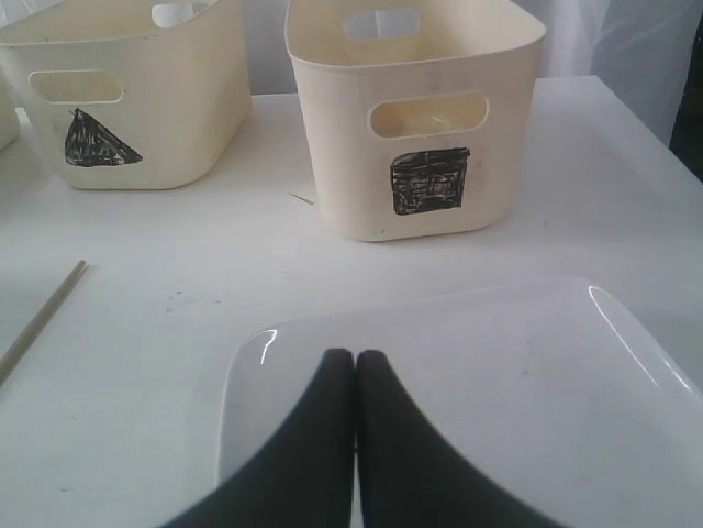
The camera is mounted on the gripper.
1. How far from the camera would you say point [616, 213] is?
Roughly 45.1 cm
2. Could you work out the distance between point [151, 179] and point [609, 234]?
Roughly 41.7 cm
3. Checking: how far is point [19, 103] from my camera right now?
Roughly 51.6 cm
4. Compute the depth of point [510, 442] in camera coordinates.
Roughly 28.8 cm
